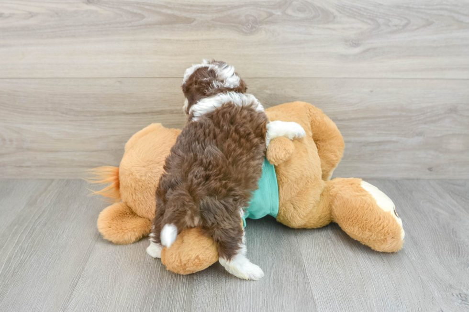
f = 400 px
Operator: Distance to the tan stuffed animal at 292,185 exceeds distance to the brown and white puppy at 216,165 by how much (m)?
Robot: 0.085 metres
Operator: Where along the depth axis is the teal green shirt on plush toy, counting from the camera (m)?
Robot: 0.642 metres
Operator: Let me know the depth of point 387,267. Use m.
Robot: 0.628 metres
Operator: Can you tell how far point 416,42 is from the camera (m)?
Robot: 0.767 metres
